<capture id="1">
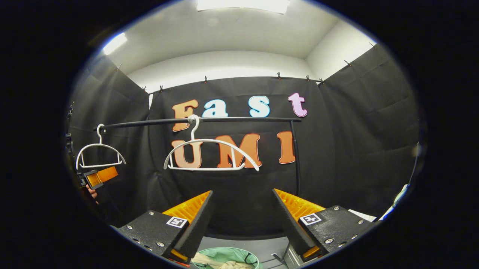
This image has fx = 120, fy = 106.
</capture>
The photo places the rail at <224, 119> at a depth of 42 cm.
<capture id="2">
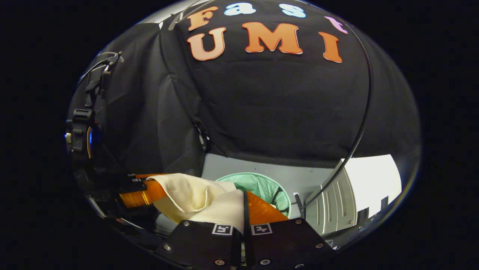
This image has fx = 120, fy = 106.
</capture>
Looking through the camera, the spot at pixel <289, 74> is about 60 cm away.
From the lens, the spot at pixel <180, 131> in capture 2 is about 90 cm away.
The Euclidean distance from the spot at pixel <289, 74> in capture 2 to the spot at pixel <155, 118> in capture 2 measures 99 cm.
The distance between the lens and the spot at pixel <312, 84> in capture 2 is 59 cm.
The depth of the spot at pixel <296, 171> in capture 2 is 105 cm.
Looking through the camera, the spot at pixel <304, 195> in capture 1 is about 87 cm away.
